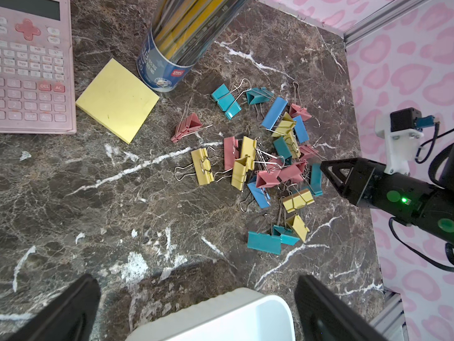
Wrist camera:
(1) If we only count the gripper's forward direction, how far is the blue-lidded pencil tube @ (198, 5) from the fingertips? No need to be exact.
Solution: 154 millimeters
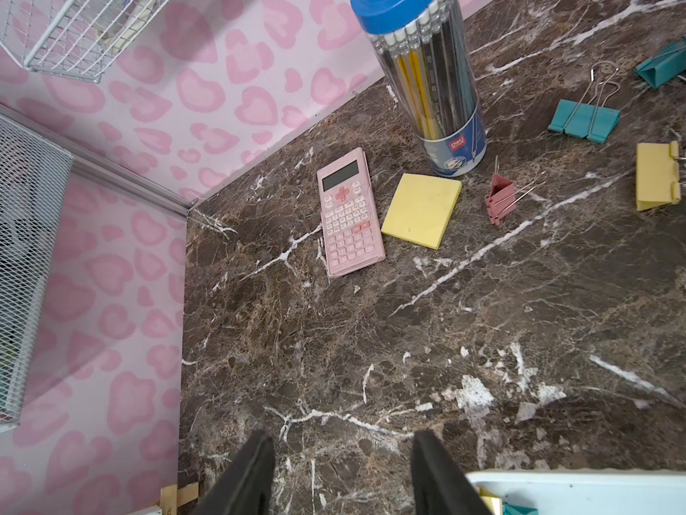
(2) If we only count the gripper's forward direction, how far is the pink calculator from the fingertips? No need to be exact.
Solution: 329 millimeters
